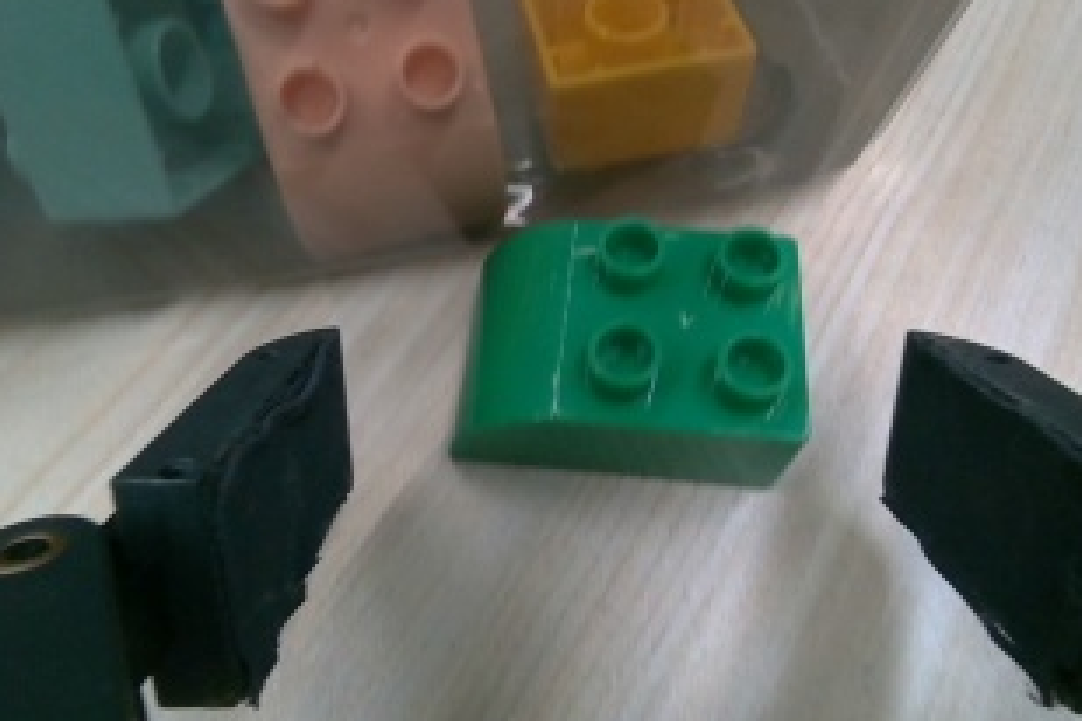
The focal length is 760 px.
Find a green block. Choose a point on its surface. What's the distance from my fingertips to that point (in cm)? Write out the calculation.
Where the fingertips would meet: pixel (617, 390), depth ~ 11.4 cm
Green block: pixel (639, 344), depth ~ 10.0 cm
Ahead = object depth - fingertip depth = 10.0 - 11.4 = -1.4 cm
Right of the fingertips ~ 0.2 cm
Down from the fingertips ~ -0.7 cm
Straight-line distance = sqrt(ahead**2 + right**2 + down**2) = sqrt((-1.4)**2 + 0.2**2 + (-0.7)**2) = 1.6 cm
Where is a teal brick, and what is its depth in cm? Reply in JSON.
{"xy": [92, 68], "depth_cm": 8.4}
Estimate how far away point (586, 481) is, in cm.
11.2
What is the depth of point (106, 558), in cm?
6.2
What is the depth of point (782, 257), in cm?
10.3
